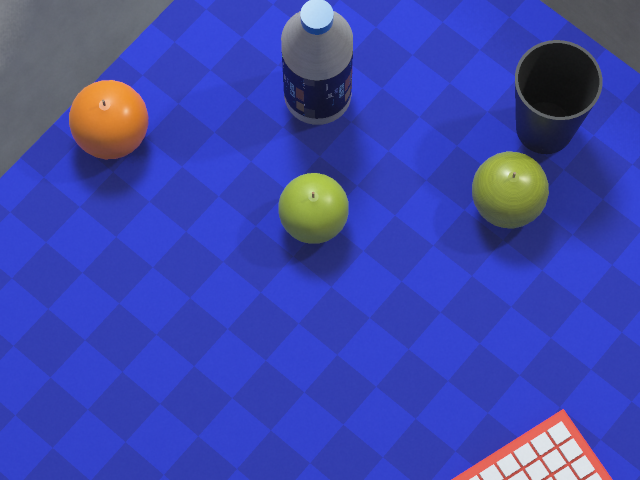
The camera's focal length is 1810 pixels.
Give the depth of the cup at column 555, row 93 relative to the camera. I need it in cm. 179 centimetres.
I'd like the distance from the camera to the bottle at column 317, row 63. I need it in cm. 168 centimetres.
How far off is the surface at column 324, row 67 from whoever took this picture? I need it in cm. 168 centimetres.
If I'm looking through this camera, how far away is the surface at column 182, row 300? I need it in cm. 174 centimetres.
